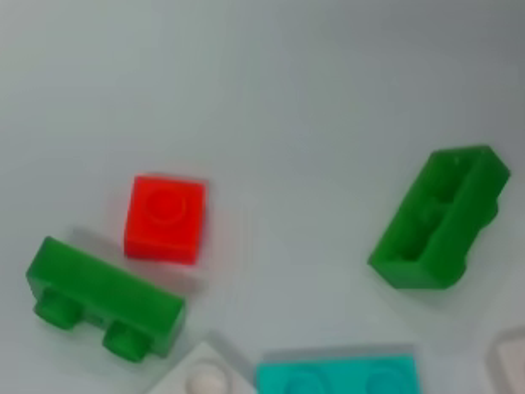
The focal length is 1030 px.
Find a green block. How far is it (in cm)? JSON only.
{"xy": [451, 201], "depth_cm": 21.3}
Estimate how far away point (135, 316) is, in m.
0.201
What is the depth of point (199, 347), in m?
0.206
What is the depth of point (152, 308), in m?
0.202
